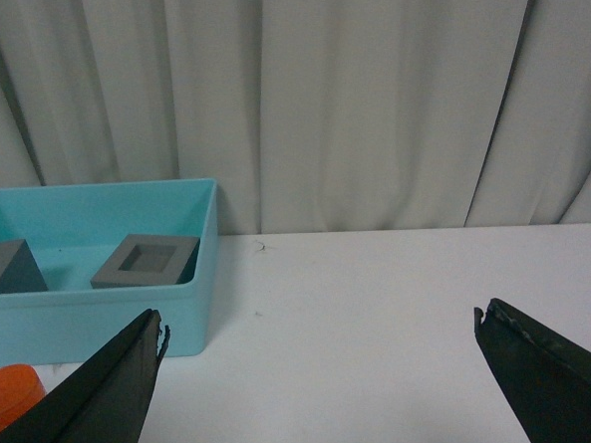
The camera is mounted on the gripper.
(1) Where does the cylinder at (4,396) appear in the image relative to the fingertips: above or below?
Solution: below
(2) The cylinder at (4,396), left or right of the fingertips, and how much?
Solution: left: 207 mm
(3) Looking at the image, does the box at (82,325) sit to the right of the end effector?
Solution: no
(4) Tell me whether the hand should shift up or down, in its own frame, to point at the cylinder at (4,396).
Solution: down
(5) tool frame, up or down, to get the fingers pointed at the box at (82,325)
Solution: down
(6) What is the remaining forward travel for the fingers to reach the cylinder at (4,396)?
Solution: 111 mm
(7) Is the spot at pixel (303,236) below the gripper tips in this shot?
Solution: no
